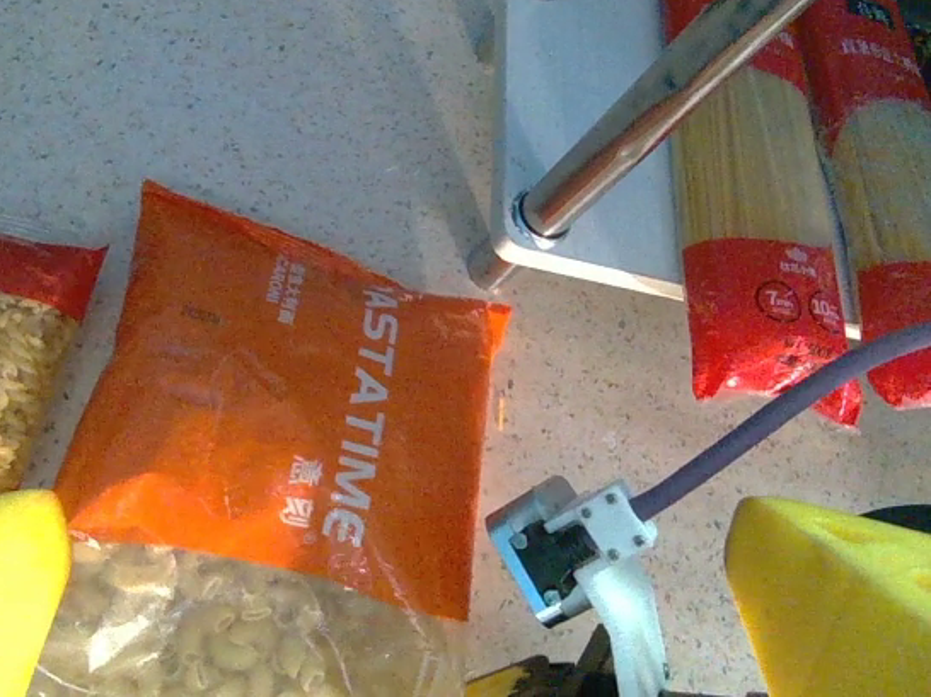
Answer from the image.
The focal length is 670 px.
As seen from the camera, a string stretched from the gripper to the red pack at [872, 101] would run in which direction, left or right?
right
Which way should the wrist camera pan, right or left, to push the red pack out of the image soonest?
left
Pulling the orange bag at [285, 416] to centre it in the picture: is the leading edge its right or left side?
right
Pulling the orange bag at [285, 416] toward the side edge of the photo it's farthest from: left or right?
right
